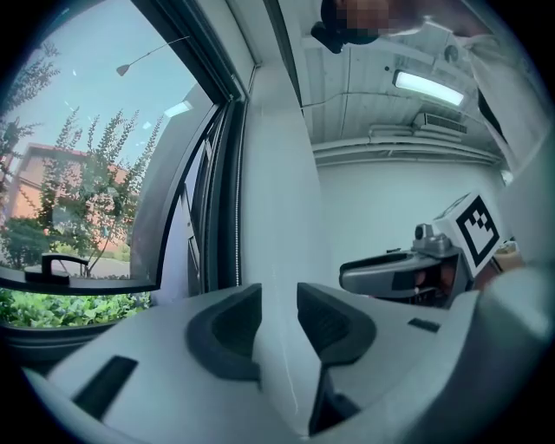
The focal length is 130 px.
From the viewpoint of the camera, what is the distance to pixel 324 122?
1.517m

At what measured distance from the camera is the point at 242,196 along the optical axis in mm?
379

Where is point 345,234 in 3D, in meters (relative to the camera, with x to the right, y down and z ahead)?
(0.944, 0.189, 1.697)

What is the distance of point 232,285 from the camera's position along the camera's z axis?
0.945ft

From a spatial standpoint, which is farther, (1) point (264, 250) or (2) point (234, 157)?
(2) point (234, 157)

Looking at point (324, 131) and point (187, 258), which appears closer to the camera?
point (187, 258)

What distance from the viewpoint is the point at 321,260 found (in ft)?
0.928

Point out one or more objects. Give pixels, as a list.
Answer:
- chain (238,205)

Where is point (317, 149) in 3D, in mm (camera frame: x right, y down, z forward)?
(529, -947, 1564)

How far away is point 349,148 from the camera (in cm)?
157.8

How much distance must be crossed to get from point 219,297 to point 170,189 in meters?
0.449

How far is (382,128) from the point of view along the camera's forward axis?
138.6 cm

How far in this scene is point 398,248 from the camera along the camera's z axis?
143.1cm

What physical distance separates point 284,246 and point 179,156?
476mm

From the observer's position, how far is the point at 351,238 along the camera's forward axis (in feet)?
5.455

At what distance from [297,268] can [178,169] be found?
482mm

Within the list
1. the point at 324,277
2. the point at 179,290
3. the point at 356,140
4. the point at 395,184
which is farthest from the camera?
the point at 395,184

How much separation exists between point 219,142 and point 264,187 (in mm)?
209
